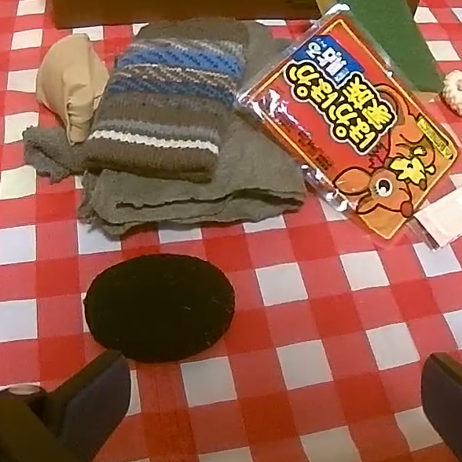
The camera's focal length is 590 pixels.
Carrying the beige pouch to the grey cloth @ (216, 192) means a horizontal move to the right in the frame.
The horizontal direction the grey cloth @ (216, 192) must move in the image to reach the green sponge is right.
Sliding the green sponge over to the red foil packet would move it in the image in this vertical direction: down.
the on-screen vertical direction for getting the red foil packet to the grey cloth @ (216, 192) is down
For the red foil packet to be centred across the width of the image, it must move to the left.
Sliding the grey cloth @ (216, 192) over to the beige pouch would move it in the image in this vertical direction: up.
